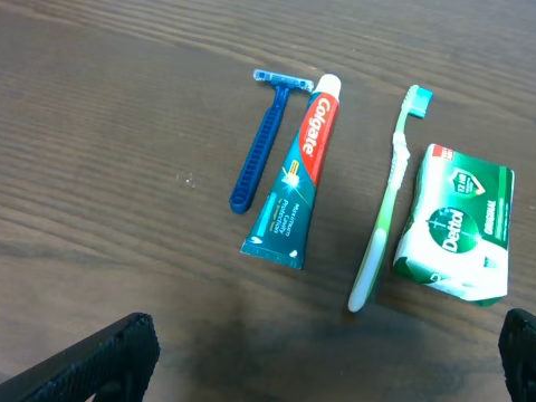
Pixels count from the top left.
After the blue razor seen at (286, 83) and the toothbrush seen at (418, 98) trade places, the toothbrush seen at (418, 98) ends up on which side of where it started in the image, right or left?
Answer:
Left
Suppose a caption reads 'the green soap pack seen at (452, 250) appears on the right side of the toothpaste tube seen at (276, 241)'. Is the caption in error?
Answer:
No
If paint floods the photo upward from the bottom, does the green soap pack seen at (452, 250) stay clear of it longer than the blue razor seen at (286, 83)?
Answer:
No
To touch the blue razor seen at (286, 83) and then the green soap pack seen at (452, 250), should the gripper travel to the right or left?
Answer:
Right
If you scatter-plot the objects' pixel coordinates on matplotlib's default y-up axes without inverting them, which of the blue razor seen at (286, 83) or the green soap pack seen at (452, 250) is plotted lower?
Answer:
The blue razor
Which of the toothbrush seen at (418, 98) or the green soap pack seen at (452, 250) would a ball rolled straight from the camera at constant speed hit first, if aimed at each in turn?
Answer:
The green soap pack
